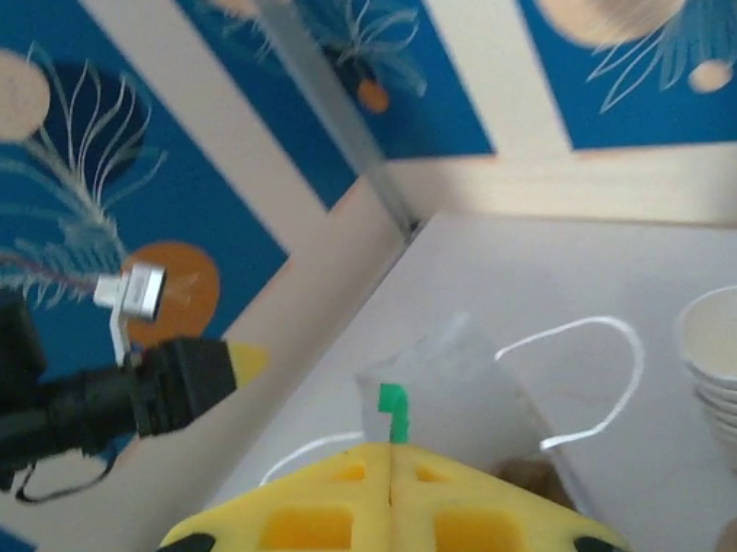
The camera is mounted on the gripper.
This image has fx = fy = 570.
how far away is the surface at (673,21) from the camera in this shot 568mm
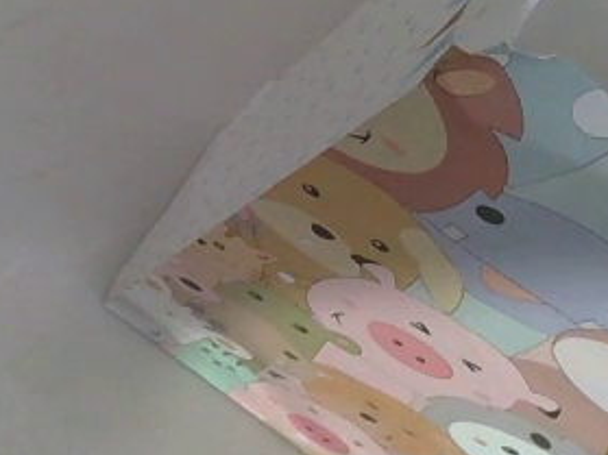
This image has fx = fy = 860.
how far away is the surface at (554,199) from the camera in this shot 169mm
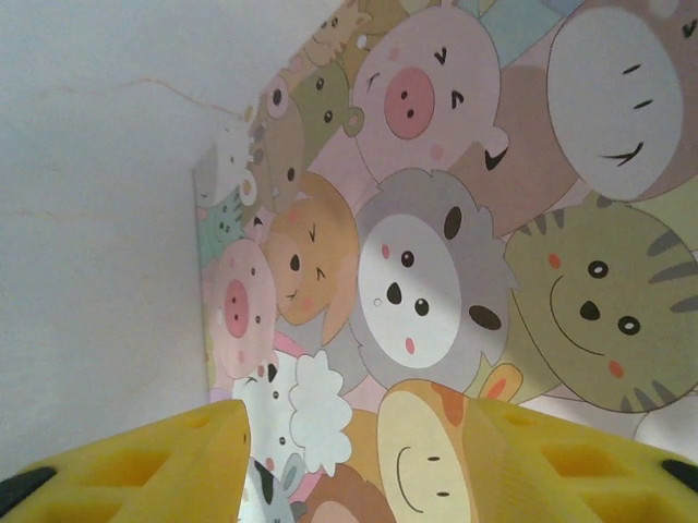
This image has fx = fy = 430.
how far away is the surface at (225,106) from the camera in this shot 300mm
